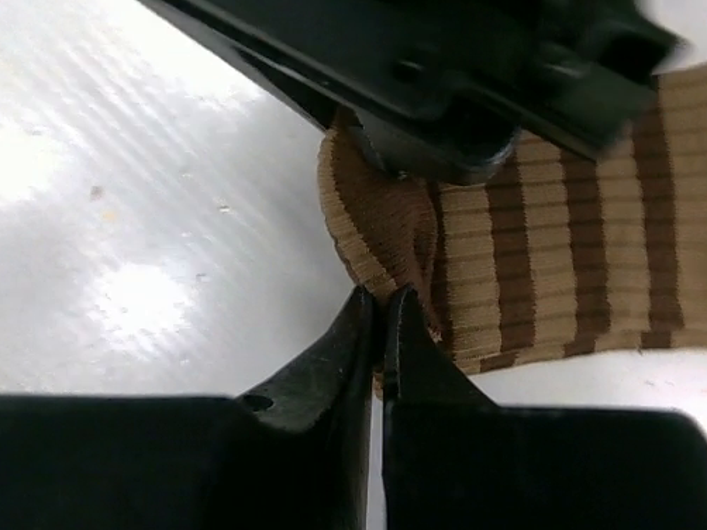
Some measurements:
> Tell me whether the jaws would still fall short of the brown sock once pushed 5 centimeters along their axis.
No
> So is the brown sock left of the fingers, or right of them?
Right
